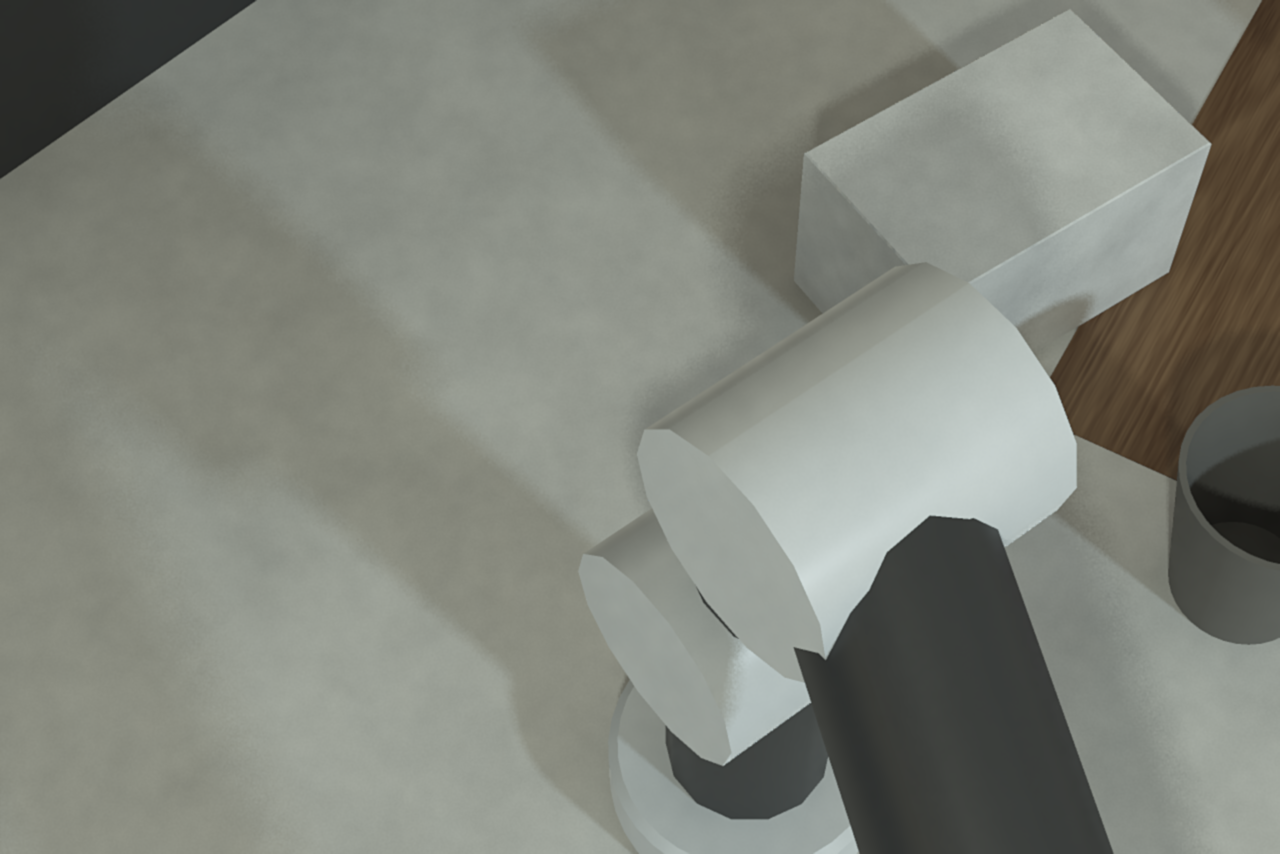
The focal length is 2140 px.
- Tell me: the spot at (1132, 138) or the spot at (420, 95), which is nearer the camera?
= spot at (1132, 138)
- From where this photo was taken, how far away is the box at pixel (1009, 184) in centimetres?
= 94.9
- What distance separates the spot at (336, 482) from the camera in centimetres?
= 98.9
